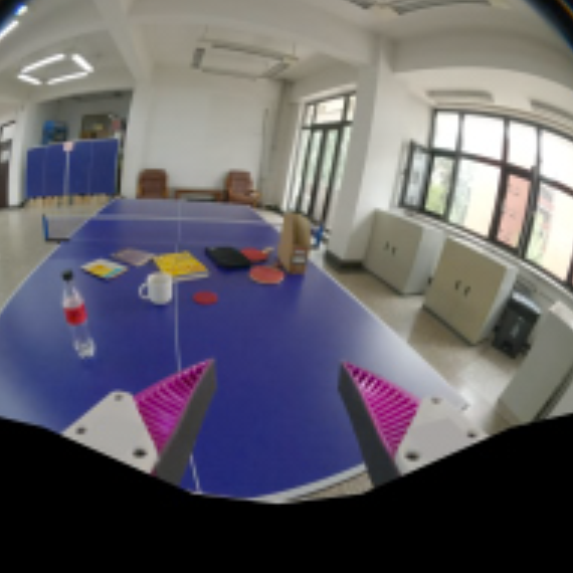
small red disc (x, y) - x=206, y=300
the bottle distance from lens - 0.47 metres
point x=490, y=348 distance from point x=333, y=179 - 4.05 metres
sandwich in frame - No
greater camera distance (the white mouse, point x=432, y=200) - Not in the image
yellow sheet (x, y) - x=179, y=263
